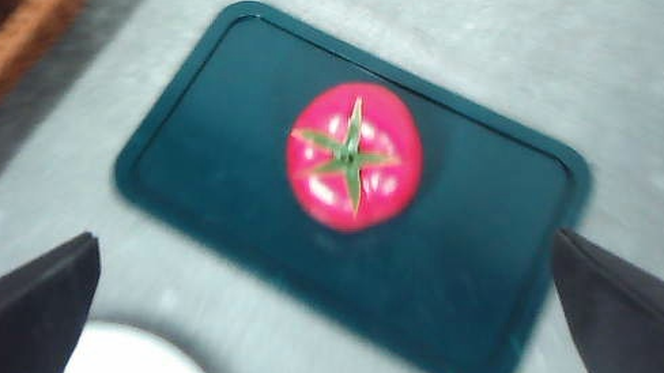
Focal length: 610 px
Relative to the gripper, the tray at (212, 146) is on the left.
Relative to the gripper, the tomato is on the right.
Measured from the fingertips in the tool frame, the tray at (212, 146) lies 72 mm to the left, 95 mm down and 251 mm forward.
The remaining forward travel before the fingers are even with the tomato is 179 mm.
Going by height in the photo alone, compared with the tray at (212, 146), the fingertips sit lower.
